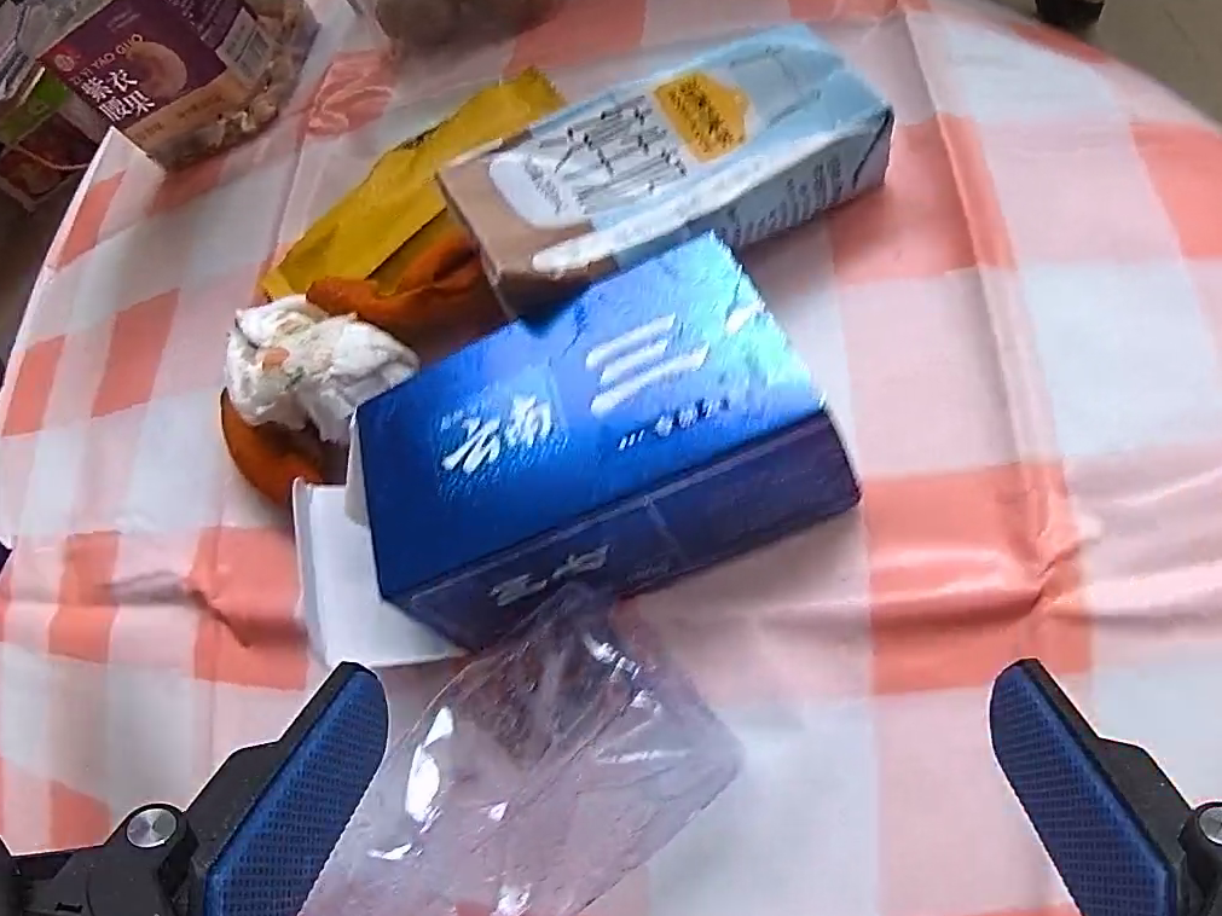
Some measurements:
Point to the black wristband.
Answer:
Not visible.
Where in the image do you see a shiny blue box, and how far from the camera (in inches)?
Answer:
(609, 450), 6.1 inches
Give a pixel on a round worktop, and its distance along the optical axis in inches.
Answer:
(1057, 353), 7.2 inches
